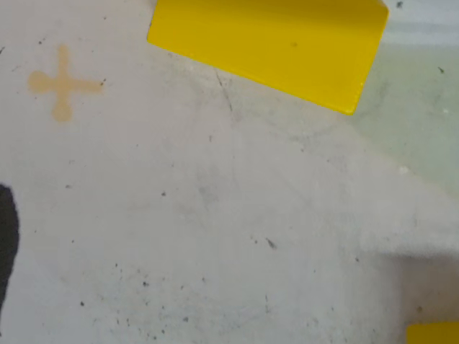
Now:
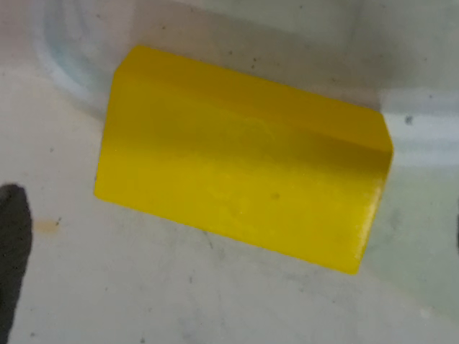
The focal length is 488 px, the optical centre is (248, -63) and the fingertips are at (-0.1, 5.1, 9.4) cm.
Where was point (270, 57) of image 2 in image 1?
out of view
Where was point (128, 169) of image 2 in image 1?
[176, 20]
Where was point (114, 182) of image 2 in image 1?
[164, 29]
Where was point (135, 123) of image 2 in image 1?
out of view
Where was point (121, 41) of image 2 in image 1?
out of view
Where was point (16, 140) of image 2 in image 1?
[76, 8]
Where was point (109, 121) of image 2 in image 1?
out of view
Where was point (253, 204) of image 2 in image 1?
[275, 52]
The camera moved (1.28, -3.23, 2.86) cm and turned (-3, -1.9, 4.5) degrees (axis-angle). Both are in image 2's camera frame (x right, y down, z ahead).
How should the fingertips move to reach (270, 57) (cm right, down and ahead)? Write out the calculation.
Same point in image 1: out of view, so can't triangulate
Depth by eye ≈ 11.5 cm
Right of the camera ≈ 0.5 cm
Down from the camera ≈ 2.6 cm
Offset = (right, down, depth) − fingertips = (0.5, 2.6, 11.5) − (-0.1, 5.1, 9.4) = (0.6, -2.5, 2.1) cm
Between the fingers? no
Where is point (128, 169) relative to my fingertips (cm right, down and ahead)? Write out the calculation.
Same point in image 1: (176, 20)
Lens distortion: small
Without the rotation = (176, 20) rotated by (3, 1.9, -4.5) degrees = (199, -2)
Shift in y = -2 − 169 = -171 px
Pixels from centre = -2 − (-63) = 61 px
Depth = (focal length × move down − pixels from centre × move ahead) ÷ shift = (488 × (-3.23) − 61 × 2.86) ÷ (-171) = (-1576.24 − 174.46) ÷ (-171) = -1750.7 ÷ (-171) = 10.2 cm
Right of the camera ≈ -2.5 cm
Down from the camera ≈ 4.6 cm
Offset = (right, down, depth) − fingertips = (-2.5, 4.6, 10.2) − (-0.1, 5.1, 9.4) = (-2.4, -0.5, 0.8) cm
Between the fingers? maybe
